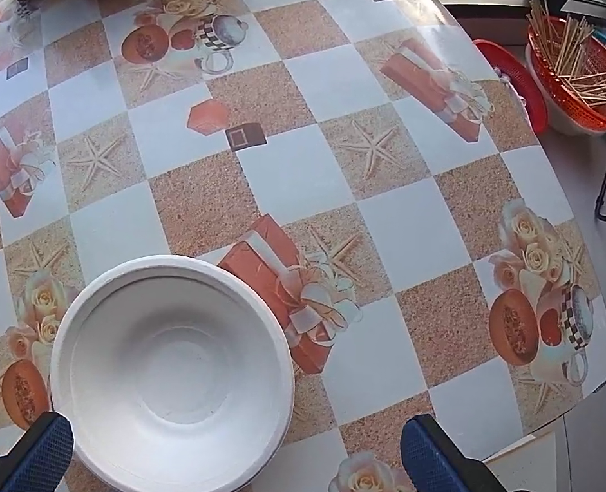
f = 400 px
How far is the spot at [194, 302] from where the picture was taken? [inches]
Maybe 8.4 inches.

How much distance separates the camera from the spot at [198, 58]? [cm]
28.5 centimeters, roughly.

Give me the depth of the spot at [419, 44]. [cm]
30.0 centimeters or so.

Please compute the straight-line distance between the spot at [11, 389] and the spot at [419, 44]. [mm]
Straight line: 417 millimeters.

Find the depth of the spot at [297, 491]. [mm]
Roughly 209 millimeters from the viewpoint.

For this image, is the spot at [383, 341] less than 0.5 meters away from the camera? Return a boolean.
true

